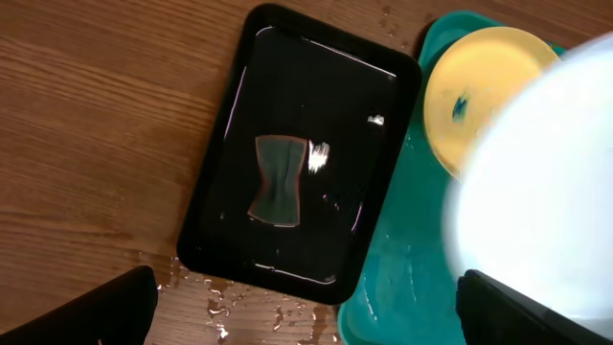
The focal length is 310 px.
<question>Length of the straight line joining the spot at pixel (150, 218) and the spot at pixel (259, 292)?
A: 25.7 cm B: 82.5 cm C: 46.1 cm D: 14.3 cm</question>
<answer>D</answer>
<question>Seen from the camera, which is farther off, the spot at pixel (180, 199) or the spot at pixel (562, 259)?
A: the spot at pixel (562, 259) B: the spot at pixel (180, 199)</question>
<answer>B</answer>
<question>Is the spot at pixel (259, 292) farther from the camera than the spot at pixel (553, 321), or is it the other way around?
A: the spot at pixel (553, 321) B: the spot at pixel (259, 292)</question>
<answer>B</answer>
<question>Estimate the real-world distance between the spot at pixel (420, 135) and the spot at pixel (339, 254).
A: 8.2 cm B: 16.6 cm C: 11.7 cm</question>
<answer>B</answer>
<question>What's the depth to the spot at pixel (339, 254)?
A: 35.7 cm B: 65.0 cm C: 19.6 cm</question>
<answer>A</answer>
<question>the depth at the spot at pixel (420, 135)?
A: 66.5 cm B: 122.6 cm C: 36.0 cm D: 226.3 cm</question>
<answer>C</answer>
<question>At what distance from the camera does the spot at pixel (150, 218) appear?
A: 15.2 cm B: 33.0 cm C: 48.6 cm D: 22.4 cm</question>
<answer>B</answer>
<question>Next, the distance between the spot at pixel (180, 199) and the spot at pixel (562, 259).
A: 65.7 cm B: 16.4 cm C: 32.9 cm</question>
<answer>C</answer>
